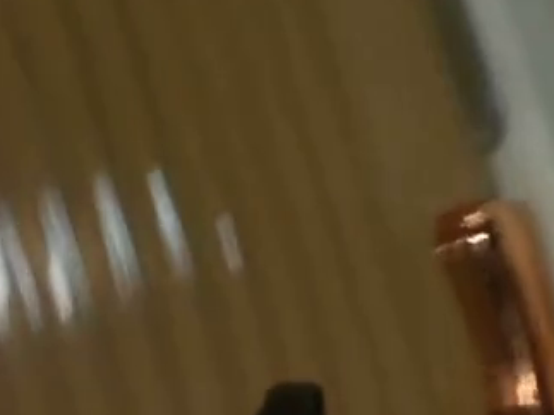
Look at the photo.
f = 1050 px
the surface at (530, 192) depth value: 18.0 cm
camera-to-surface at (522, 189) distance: 18.0 cm
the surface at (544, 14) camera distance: 19.8 cm
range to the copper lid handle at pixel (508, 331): 17.2 cm
